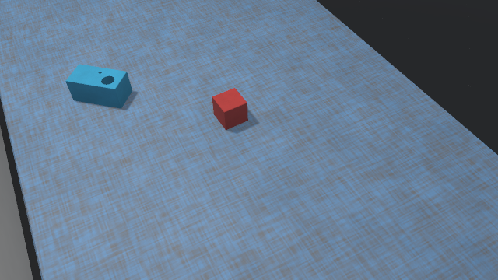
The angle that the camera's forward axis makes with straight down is 42 degrees.
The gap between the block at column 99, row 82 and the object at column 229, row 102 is 142 mm.
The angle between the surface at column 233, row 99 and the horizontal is 0 degrees.
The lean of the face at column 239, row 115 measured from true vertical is 0 degrees.
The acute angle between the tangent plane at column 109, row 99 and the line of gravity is 0 degrees.
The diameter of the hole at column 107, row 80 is 20 mm.
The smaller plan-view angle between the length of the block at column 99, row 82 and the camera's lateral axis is 14 degrees.
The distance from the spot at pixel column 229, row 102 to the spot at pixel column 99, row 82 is 199 mm.
